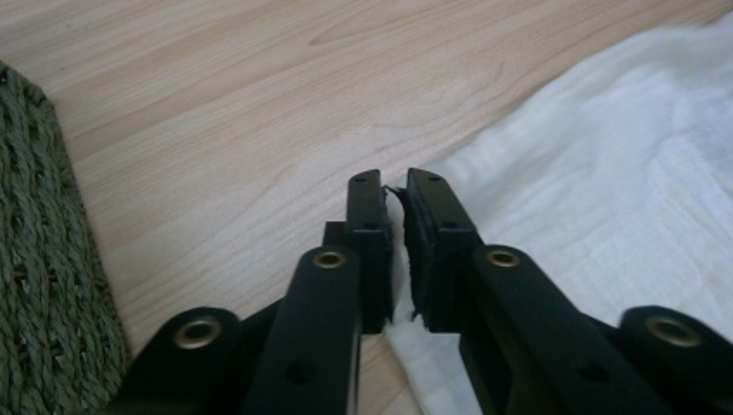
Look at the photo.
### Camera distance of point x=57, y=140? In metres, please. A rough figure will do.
The depth is 0.18 metres.

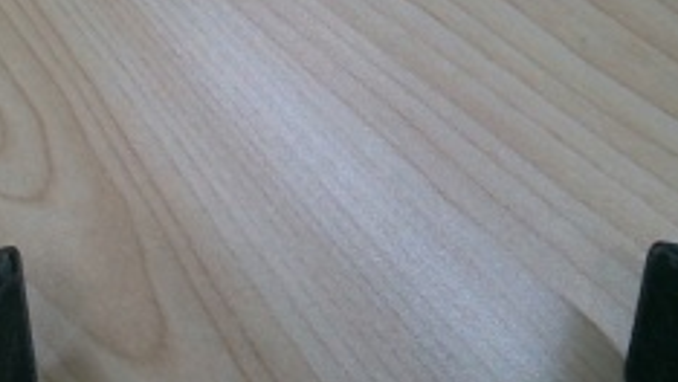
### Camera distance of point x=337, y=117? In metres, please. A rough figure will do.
The depth is 0.12 metres.

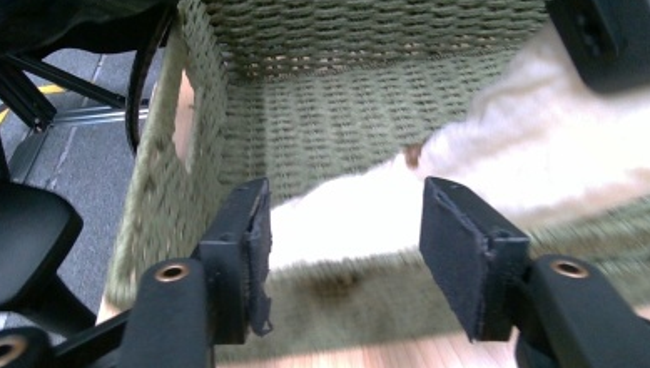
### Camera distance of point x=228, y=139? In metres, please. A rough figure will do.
The depth is 0.32 metres.

